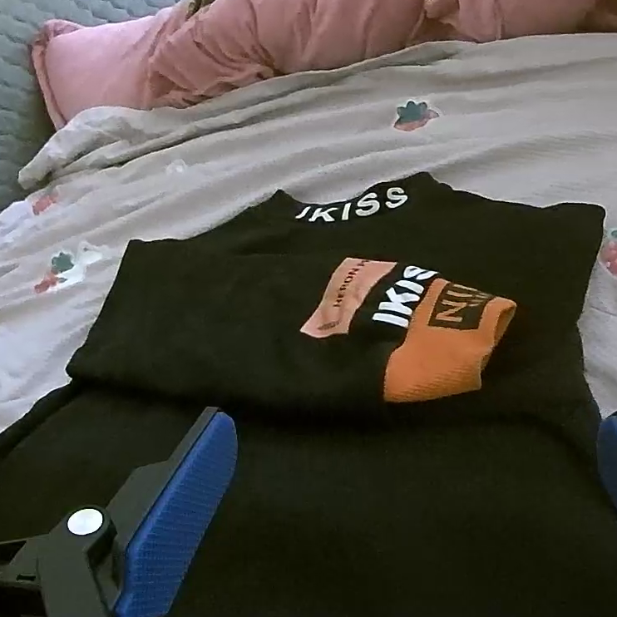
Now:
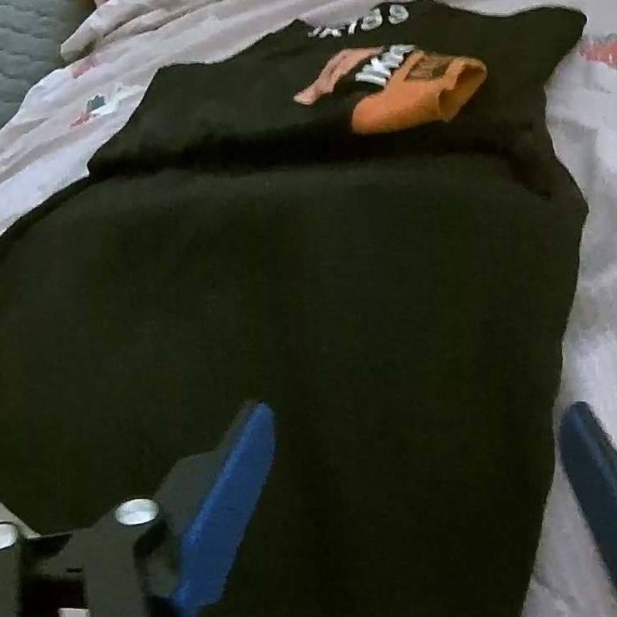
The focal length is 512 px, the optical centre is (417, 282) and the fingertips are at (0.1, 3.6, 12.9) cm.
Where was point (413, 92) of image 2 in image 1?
[445, 348]
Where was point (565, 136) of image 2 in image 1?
[608, 397]
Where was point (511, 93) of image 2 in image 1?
[551, 347]
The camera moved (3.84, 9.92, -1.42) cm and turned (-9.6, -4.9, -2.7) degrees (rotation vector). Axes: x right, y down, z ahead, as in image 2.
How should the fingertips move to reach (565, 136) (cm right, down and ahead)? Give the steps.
Match in image 1: (608, 397)
Lens distortion: too large to triangulate
Depth by eye ≈ 25.3 cm
Right of the camera ≈ 7.7 cm
Down from the camera ≈ -7.6 cm
Offset = (right, down, depth) − fingertips = (7.7, -7.6, 25.3) − (0.1, 3.6, 12.9) = (7.6, -11.2, 12.4) cm
Between the fingers? no
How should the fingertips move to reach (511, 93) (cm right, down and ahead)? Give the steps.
Match in image 1: (551, 347)
Lens distortion: too large to triangulate
Depth by eye ≈ 27.4 cm
Right of the camera ≈ 5.4 cm
Down from the camera ≈ -10.8 cm
Offset = (right, down, depth) − fingertips = (5.4, -10.8, 27.4) − (0.1, 3.6, 12.9) = (5.3, -14.4, 14.5) cm
Between the fingers? no
